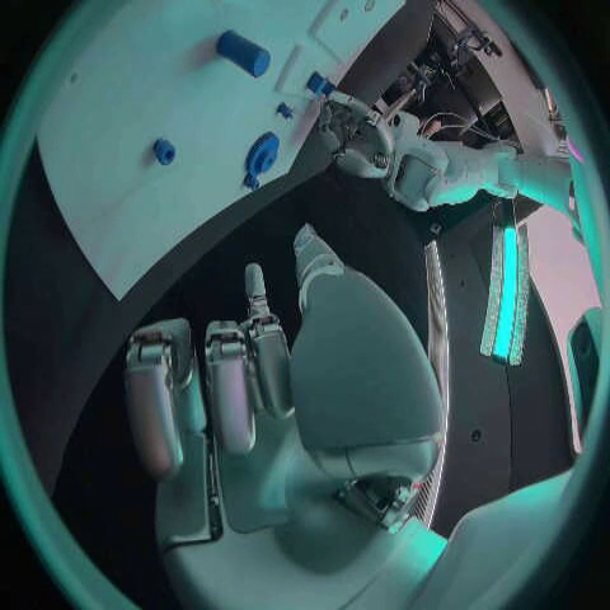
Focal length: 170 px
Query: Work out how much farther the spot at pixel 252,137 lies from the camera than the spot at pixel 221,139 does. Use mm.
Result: around 41 millimetres
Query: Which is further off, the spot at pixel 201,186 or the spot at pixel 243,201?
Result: the spot at pixel 243,201
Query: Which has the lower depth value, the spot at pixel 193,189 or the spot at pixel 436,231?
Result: the spot at pixel 193,189
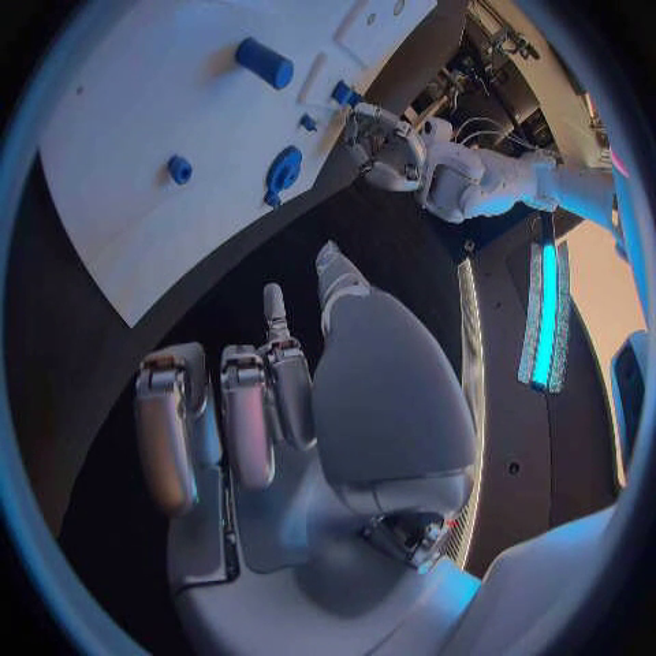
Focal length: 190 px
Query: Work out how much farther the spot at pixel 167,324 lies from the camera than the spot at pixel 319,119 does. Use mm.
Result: around 30 millimetres
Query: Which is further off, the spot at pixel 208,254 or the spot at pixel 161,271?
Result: the spot at pixel 208,254
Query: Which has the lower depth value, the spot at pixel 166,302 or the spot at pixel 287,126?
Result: the spot at pixel 287,126
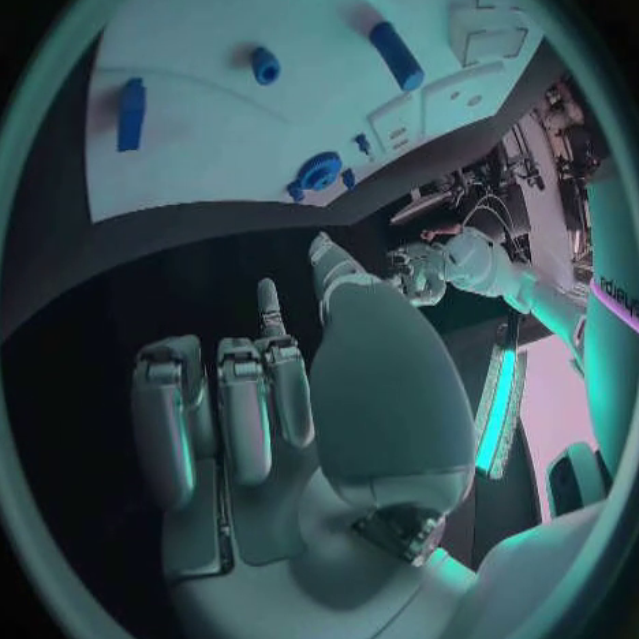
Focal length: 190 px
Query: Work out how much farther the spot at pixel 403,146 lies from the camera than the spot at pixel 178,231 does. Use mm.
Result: around 39 millimetres
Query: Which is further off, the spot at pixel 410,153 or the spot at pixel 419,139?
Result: the spot at pixel 410,153
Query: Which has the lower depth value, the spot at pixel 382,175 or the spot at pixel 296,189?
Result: the spot at pixel 296,189
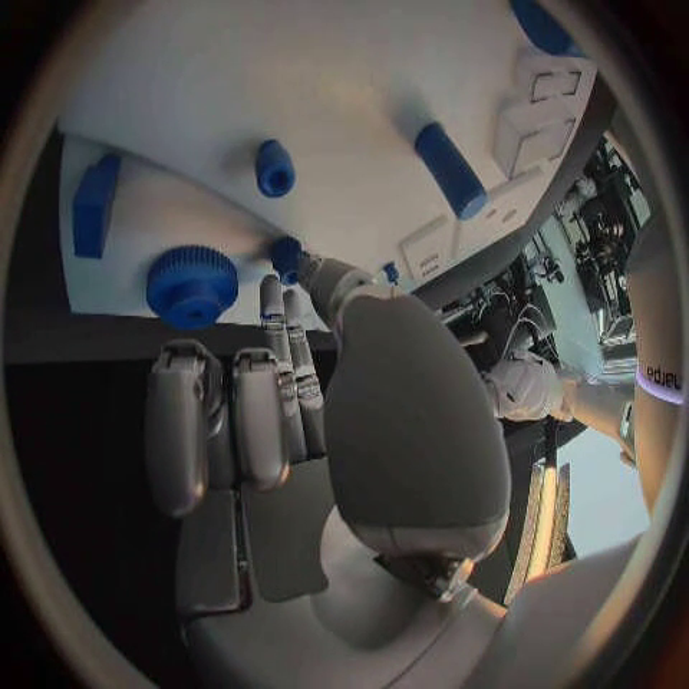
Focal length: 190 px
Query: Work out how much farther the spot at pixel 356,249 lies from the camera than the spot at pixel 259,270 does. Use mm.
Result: around 25 millimetres
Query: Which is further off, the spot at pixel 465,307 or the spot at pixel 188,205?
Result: the spot at pixel 465,307
